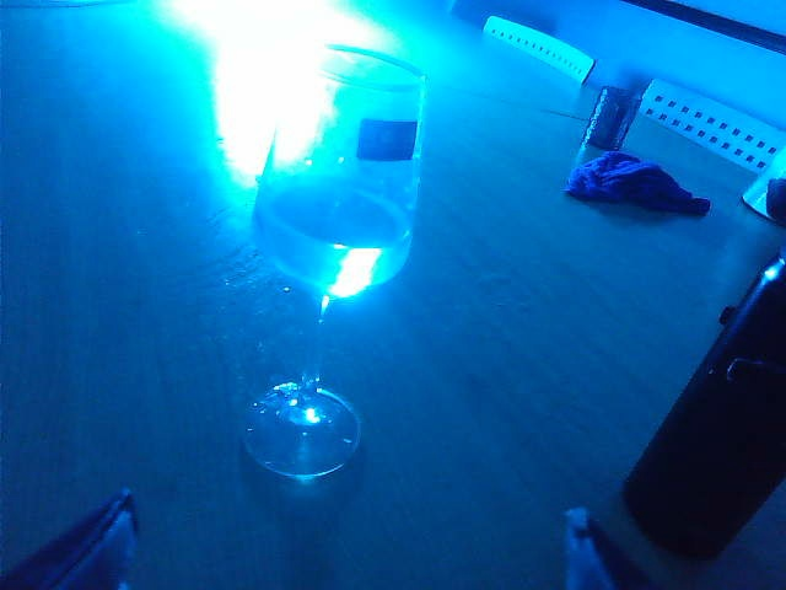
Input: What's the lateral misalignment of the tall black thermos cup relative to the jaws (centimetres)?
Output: 17.2 centimetres to the right
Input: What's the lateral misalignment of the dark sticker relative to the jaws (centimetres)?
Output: 0.1 centimetres to the right
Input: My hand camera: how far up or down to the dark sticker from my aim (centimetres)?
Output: 2.6 centimetres up
